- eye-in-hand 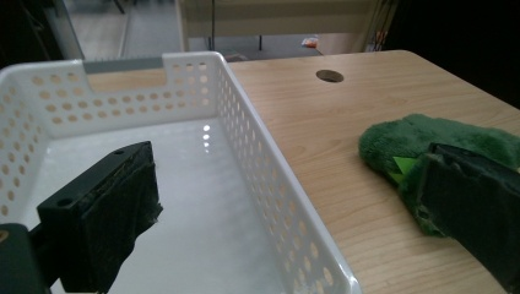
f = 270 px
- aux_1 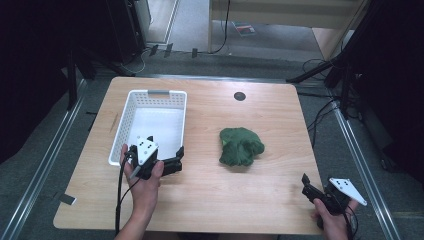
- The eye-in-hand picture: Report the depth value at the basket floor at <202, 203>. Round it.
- Approx. 25 cm
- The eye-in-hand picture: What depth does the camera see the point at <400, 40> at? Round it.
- Approx. 136 cm
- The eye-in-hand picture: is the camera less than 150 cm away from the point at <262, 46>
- No
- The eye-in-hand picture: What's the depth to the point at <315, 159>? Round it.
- Approx. 30 cm
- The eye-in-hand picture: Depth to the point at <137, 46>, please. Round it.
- Approx. 214 cm
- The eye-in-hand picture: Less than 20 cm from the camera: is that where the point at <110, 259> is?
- Yes
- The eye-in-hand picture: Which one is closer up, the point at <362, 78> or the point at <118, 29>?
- The point at <362, 78>
